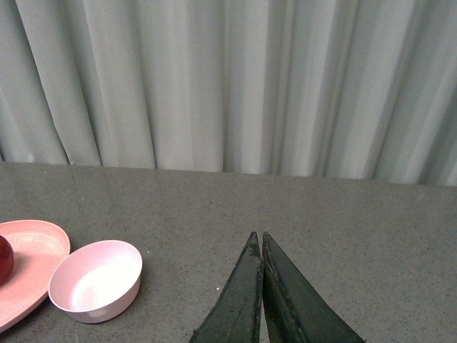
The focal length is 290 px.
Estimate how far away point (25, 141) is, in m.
0.708
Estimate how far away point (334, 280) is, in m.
0.437
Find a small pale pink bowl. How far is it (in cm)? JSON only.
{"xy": [94, 285], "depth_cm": 41.7}
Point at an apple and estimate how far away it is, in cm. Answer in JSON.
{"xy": [7, 255], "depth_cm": 42.3}
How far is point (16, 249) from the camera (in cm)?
48.6
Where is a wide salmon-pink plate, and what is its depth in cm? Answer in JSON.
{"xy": [40, 244], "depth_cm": 49.5}
